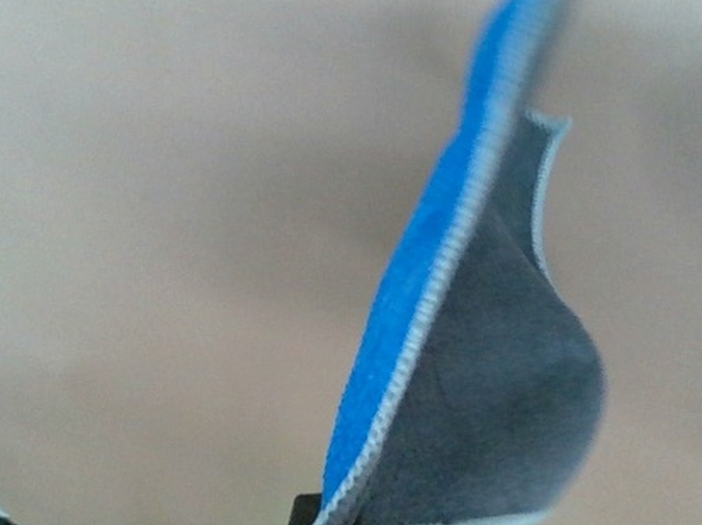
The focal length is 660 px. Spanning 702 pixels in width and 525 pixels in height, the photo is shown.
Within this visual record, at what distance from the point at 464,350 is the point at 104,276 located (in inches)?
22.50

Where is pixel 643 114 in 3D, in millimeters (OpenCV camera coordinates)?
(190, -96, 423)

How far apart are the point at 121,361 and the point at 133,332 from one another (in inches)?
1.97

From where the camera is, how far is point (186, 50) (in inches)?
21.58

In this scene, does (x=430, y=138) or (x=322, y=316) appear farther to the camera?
(x=322, y=316)

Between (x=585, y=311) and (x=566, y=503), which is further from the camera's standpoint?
(x=566, y=503)

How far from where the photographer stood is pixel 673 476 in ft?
1.67

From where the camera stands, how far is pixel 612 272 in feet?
1.54

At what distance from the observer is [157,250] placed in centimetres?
64.8

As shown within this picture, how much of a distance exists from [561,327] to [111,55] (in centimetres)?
49.8

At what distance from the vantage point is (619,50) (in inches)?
16.33

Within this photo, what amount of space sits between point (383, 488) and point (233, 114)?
43.6 cm

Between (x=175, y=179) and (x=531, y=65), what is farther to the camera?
(x=175, y=179)

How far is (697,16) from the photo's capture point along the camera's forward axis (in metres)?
0.39

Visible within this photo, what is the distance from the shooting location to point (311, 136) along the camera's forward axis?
530 mm

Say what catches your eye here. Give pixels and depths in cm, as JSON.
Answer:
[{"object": "cloth", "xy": [480, 388], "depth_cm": 19.7}]

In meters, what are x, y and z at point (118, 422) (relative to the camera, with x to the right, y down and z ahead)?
(-0.277, 0.191, 0.783)

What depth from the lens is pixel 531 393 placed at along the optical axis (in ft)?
0.66
